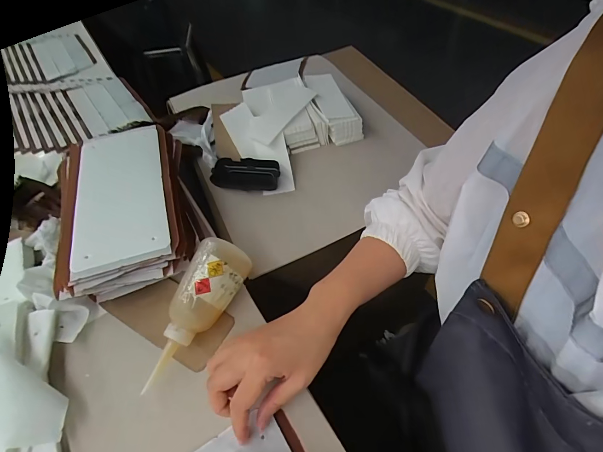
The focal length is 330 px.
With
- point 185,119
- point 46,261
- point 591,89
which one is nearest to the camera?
point 591,89

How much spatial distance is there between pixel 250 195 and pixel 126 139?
0.657 ft

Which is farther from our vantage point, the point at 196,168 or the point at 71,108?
the point at 71,108

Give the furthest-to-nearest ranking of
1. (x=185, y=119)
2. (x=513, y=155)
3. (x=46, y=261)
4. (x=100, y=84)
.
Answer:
1. (x=100, y=84)
2. (x=185, y=119)
3. (x=46, y=261)
4. (x=513, y=155)

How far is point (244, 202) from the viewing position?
0.544 metres

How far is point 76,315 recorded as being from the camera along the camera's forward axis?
402mm

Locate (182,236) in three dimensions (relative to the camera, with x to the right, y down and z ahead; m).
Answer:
(-0.145, 0.013, 0.406)

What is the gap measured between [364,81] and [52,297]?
76.4 cm

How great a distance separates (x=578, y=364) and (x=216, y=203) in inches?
18.76

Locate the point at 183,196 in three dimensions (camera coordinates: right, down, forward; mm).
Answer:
(-171, -43, 484)

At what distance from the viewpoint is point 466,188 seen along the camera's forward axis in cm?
24.9

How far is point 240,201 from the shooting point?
1.786ft

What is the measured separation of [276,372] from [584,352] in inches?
8.74

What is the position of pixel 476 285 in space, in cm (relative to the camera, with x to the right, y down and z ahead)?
(12.9, 4.4, 24.5)

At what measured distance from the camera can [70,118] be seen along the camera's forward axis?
2.127 ft

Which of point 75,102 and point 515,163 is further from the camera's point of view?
point 75,102

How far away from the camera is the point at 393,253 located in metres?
0.383

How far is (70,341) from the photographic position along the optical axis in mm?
383

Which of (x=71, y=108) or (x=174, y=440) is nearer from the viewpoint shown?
(x=174, y=440)

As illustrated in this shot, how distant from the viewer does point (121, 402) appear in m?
0.359

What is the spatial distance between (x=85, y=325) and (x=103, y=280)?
7.3 cm

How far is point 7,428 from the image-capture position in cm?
31.0

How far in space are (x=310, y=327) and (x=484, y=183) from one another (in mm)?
195
